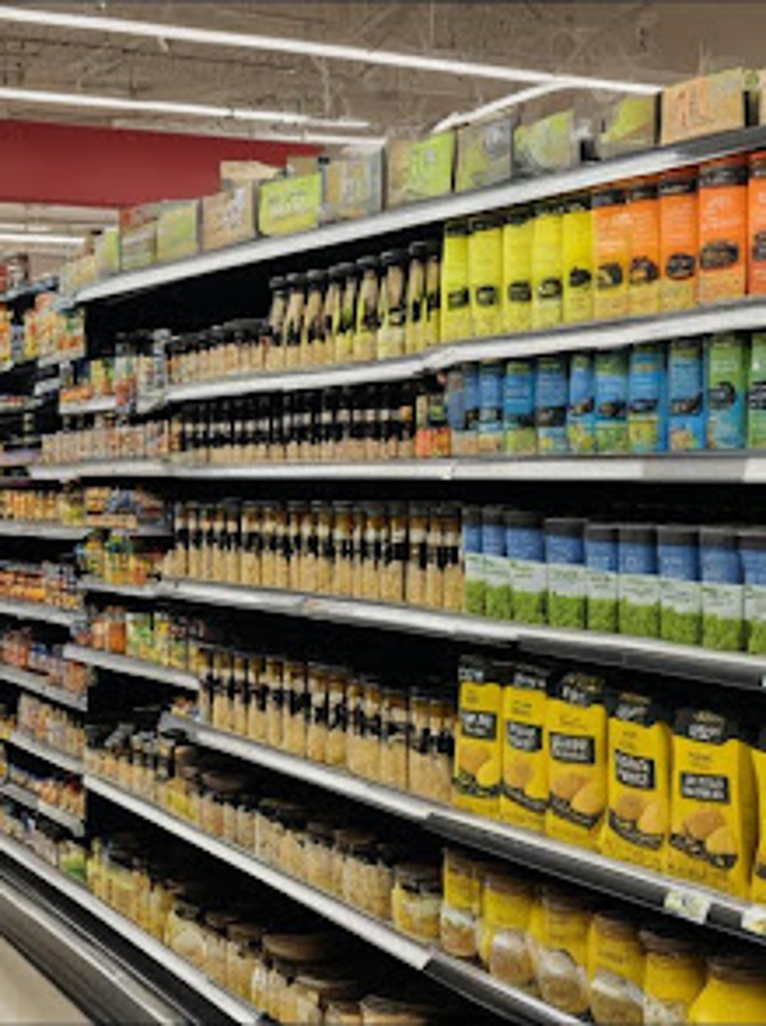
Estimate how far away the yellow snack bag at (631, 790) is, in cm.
276.4
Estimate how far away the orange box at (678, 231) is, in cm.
264.1
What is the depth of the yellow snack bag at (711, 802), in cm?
260.4
